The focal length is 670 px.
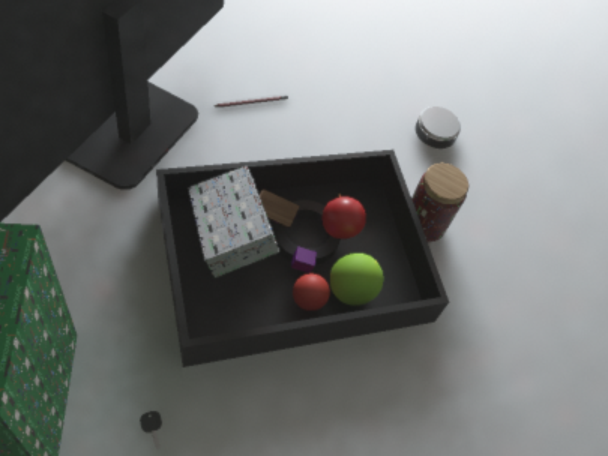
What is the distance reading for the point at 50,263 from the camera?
0.794m

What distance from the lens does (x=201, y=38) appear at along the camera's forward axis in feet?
4.389

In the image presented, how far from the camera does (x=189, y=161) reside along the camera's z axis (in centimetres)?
117.5

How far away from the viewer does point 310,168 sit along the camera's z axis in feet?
3.726

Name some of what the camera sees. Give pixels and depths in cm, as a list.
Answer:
- box (231, 222): 98.0 cm
- block (278, 209): 105.3 cm
- can (437, 128): 125.7 cm
- monitor (78, 27): 91.6 cm

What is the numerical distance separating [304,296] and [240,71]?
1.696 feet

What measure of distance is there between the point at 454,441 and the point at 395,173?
447mm

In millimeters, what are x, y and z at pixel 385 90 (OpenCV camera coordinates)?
(164, -278, 1338)

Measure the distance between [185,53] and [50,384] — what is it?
2.349 feet

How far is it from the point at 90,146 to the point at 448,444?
0.749m

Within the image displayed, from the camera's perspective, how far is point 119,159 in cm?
114.3

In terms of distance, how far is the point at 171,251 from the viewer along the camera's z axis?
0.992 meters

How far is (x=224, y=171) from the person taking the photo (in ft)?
3.578

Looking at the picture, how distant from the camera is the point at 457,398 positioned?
100.9cm

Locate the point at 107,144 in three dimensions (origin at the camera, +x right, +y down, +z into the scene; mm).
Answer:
(-328, -140, 1156)
